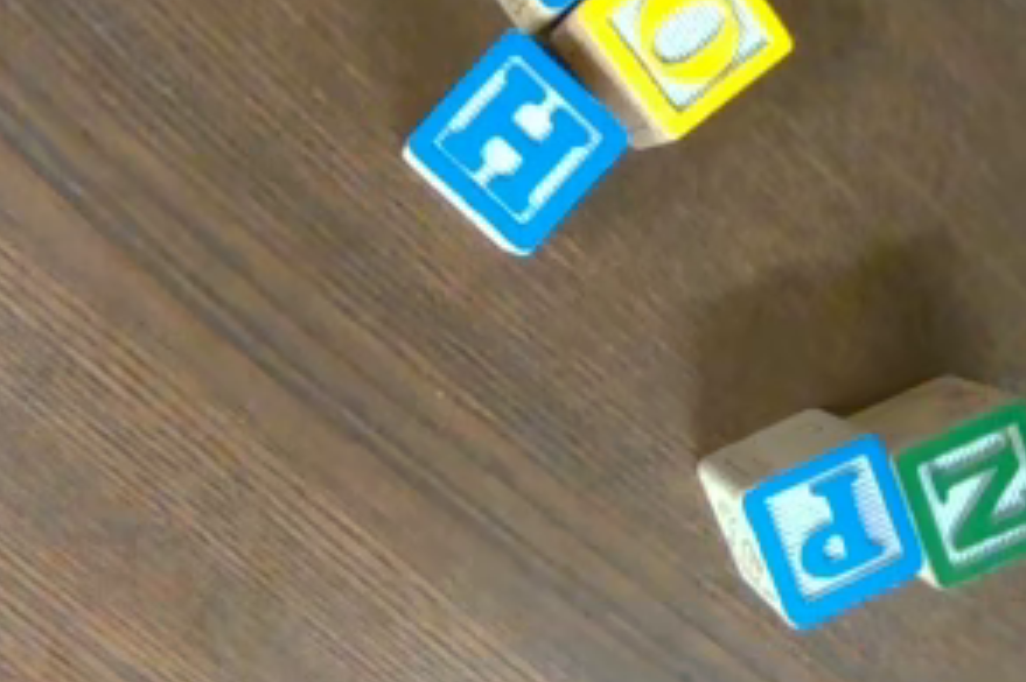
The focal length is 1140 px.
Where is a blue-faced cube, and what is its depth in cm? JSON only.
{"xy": [516, 141], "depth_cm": 20.5}
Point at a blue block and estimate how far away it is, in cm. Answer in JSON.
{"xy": [828, 512], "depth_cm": 21.7}
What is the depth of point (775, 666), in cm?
24.9
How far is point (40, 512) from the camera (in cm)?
22.6
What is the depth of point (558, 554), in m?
0.241
